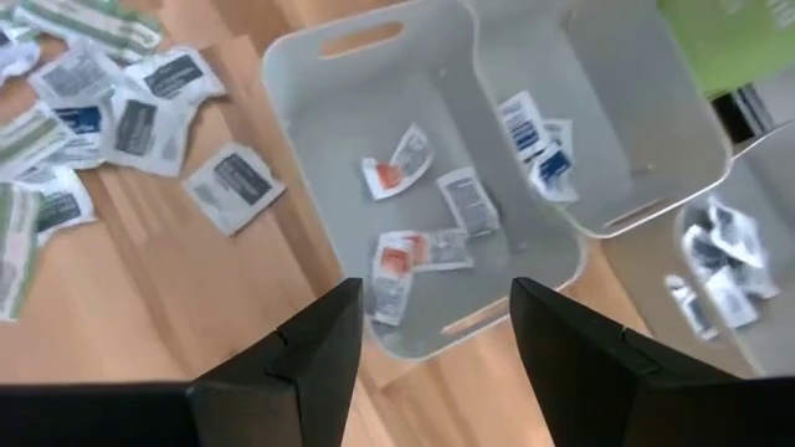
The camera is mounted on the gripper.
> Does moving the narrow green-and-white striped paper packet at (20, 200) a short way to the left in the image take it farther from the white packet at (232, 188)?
Yes.
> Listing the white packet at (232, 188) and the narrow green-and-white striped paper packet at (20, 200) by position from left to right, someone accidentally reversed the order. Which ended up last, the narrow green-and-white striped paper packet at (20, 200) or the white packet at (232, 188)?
The narrow green-and-white striped paper packet.
